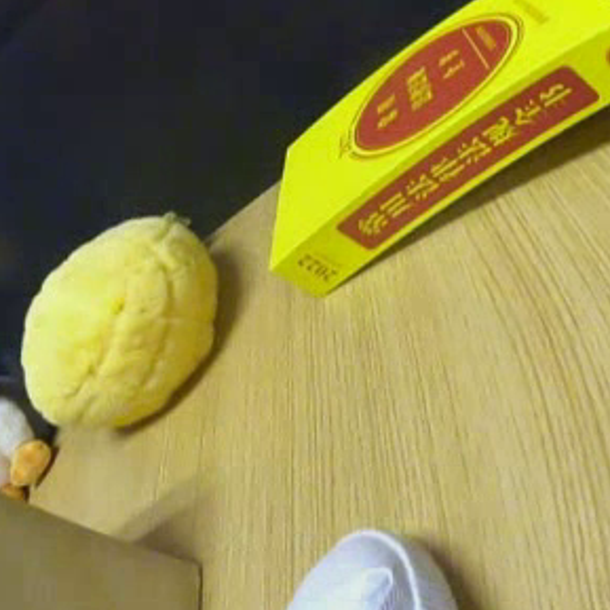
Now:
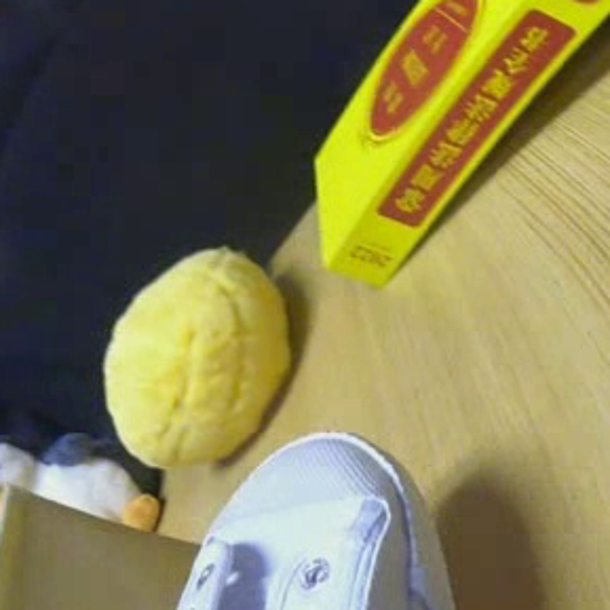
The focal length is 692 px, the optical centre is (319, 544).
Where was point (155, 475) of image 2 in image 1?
[51, 429]
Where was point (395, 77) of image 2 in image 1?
[396, 90]
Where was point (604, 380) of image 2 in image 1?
[512, 462]
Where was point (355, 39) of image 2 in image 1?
[367, 37]
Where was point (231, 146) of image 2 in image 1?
[203, 115]
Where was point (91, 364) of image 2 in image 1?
[12, 302]
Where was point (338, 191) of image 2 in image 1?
[303, 193]
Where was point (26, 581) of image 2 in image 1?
out of view
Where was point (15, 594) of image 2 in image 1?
out of view
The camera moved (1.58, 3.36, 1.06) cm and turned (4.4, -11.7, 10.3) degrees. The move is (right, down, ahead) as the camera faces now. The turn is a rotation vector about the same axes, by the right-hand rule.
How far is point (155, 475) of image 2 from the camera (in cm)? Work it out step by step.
Same point in image 1: (51, 429)
Lens distortion: too large to triangulate
Estimated depth ≈ 69.7 cm
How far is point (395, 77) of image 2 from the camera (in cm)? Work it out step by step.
Same point in image 1: (396, 90)
Lens distortion: too large to triangulate
Estimated depth ≈ 34.5 cm
